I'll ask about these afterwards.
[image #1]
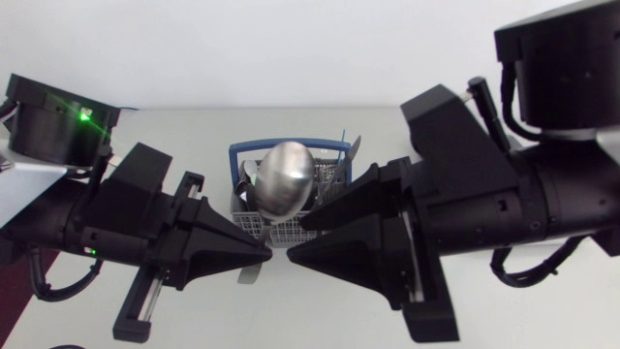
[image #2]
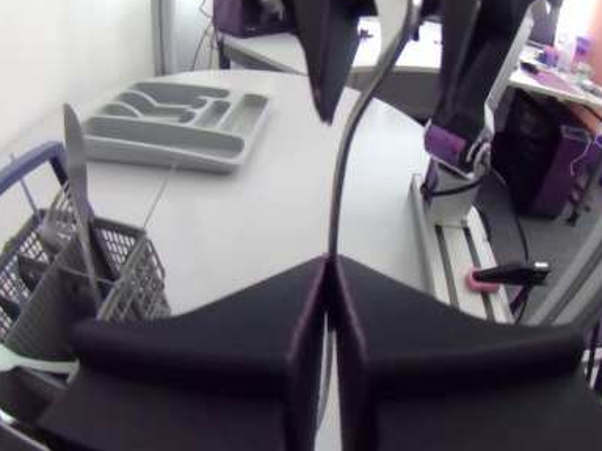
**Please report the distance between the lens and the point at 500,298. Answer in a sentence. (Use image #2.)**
From the look of it, the point at 500,298 is 34.9 centimetres from the camera.

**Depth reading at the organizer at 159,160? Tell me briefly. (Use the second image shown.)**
The depth of the organizer at 159,160 is 55.9 centimetres.

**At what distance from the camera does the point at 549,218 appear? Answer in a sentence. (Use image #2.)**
The camera sees the point at 549,218 at a depth of 162.1 centimetres.

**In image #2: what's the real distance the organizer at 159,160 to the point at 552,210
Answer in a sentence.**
The actual distance between the organizer at 159,160 and the point at 552,210 is close to 186.9 centimetres.

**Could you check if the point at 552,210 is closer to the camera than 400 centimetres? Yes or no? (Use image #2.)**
yes

